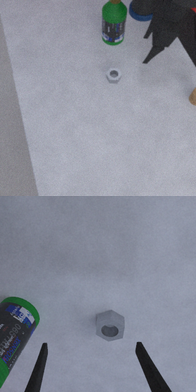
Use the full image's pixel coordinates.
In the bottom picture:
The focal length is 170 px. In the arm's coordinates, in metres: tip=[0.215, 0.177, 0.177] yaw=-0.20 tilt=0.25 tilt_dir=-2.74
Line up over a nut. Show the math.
Nut: at (110, 331)
Spot straight below the gripper: (103, 277)
Offset right in the picture: about 0.017 m
Offset up in the picture: about -0.084 m
Picture right, in the arm's axes = (cos(yaw), sin(yaw)) = (cos(-0.20), sin(-0.20)) = (0.980, -0.199)
Picture up, in the arm's axes = (-sin(yaw), cos(yaw)) = (0.199, 0.980)
Move = offset right * picture right + offset up * picture up = 0.017 * (0.980, -0.199) + (-0.084) * (0.199, 0.980) = (0.000, -0.086) m
New position = tip + move = (0.215, 0.177) + (0.000, -0.086) = (0.215, 0.091) m
Distance to move = sqrt(0.000^2 + (-0.086)^2) = 0.086 m
Already lined up (within 0.02 m)? 0.086 >= 0.02, so no
